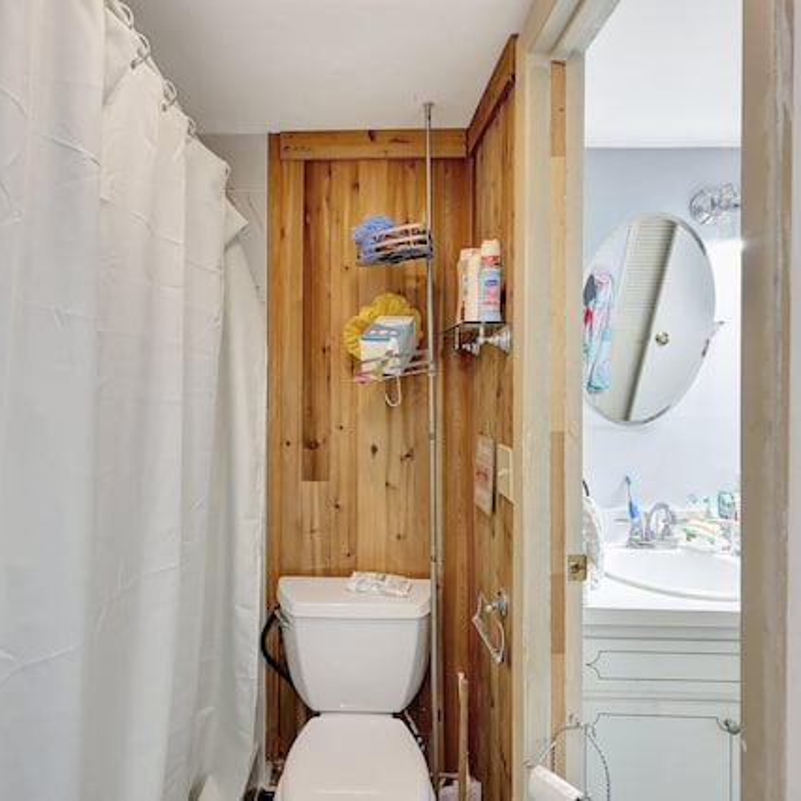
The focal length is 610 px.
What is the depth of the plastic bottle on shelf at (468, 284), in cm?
161.0
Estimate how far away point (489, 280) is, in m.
1.532
